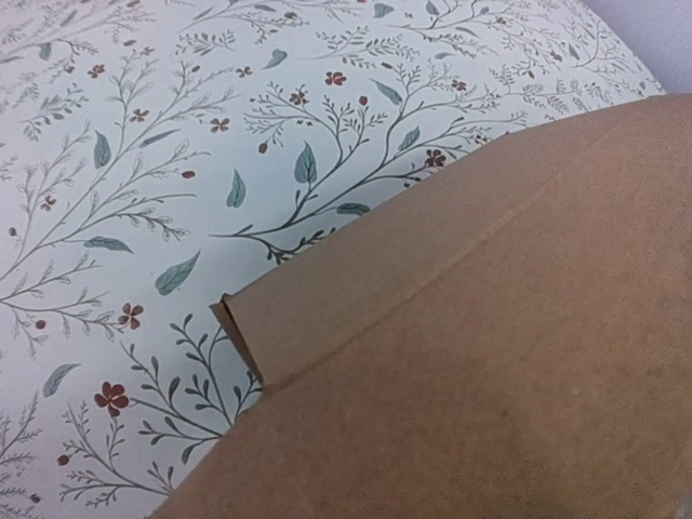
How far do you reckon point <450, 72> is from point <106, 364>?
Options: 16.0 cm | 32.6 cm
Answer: 32.6 cm
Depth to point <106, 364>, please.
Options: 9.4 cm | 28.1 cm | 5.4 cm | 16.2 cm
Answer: 16.2 cm
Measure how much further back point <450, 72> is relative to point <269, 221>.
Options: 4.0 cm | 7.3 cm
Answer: 7.3 cm
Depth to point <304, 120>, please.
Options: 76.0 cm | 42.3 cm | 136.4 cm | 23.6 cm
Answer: 23.6 cm
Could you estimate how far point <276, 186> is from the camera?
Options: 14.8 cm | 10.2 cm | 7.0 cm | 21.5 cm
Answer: 21.5 cm
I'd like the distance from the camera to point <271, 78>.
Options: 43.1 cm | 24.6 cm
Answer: 24.6 cm
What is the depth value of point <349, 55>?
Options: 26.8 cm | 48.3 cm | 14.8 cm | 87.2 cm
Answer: 26.8 cm
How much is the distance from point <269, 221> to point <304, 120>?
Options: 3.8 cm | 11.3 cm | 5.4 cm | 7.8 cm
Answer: 7.8 cm
